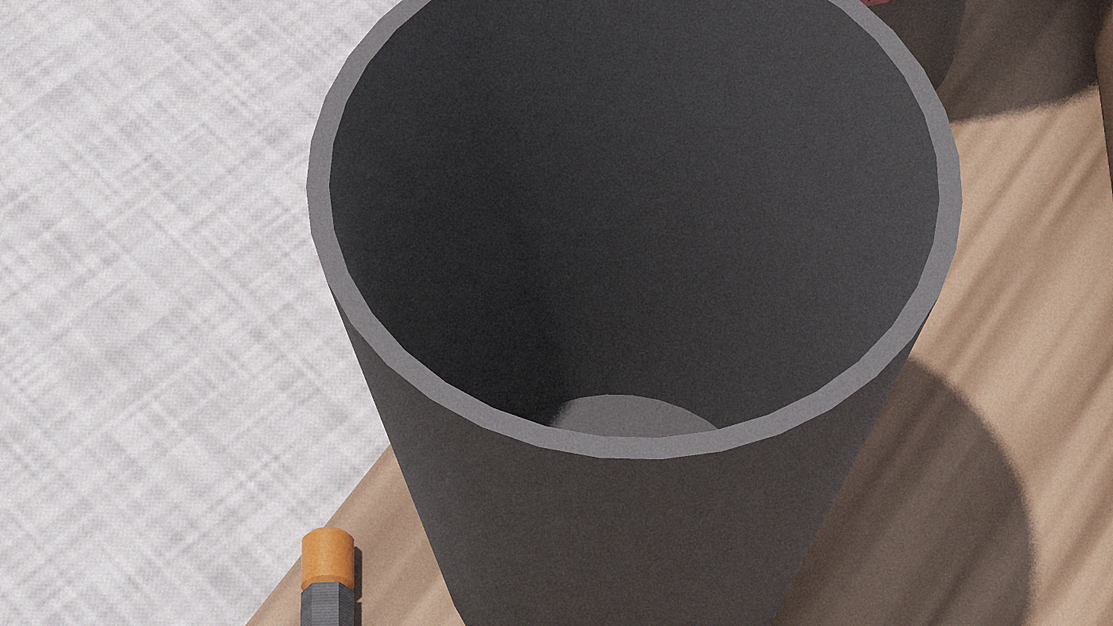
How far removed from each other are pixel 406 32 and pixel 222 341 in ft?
0.386

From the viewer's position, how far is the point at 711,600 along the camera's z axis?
13.08 inches

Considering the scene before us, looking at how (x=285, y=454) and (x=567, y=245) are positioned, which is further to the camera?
(x=285, y=454)

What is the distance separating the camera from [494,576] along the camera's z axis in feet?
1.092

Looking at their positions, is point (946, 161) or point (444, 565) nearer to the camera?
point (946, 161)

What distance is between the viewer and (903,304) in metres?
0.305

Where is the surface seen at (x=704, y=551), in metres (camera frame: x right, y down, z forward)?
(0.020, 0.033, 0.310)

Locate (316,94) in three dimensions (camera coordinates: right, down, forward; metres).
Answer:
(-0.047, -0.043, 0.444)

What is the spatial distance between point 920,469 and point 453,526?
10.8cm

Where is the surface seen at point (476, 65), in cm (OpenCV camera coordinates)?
(-1.2, -3.6, 32.9)

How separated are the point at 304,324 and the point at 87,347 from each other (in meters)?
0.040

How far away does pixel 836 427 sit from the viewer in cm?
28.9

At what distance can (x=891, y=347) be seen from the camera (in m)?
0.284

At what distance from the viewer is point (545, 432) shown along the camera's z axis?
277mm

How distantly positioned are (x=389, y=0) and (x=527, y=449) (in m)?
0.198

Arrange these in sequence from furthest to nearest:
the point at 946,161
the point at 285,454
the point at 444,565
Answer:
the point at 285,454 > the point at 444,565 > the point at 946,161

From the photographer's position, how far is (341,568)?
1.245ft

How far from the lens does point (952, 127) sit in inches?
17.24

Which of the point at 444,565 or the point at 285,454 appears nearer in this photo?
the point at 444,565

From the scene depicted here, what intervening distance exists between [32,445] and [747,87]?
150mm

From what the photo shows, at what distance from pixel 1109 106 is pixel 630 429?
0.359ft

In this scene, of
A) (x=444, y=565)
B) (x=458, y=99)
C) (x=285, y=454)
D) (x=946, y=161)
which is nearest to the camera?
(x=946, y=161)

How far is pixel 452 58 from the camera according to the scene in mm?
324
